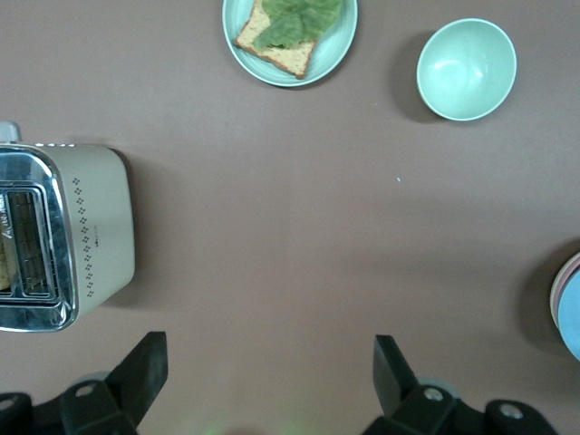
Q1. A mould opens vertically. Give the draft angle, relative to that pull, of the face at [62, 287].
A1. Approx. 84 degrees.

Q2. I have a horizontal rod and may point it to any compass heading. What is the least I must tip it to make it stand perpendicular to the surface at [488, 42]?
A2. Approx. 33 degrees.

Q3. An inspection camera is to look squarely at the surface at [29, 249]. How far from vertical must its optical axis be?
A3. Approx. 19 degrees.

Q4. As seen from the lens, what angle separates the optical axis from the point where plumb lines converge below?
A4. Approx. 11 degrees.

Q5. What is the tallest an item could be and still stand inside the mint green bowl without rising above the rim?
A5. Approx. 1.6 inches.

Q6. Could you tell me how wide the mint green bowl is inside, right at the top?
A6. Approx. 4.8 inches.

